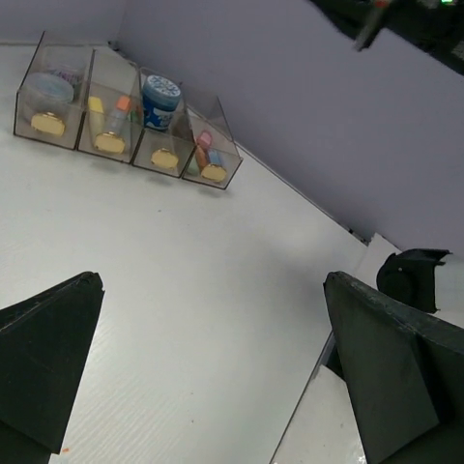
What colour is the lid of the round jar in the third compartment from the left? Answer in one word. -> Blue
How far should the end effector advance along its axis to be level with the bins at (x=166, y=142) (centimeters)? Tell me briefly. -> The gripper's remaining advance to be level with the bins at (x=166, y=142) is 36.5 cm.
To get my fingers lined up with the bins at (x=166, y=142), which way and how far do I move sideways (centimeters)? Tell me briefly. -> The left/right gap between the gripper fingers and the bins at (x=166, y=142) measures 7.9 cm left.
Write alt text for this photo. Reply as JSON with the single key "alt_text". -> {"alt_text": "A row of four clear bins holding small items at the back of a white table, seen between two dark gripper fingers."}
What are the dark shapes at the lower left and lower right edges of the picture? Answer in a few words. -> Your gripper's fingers
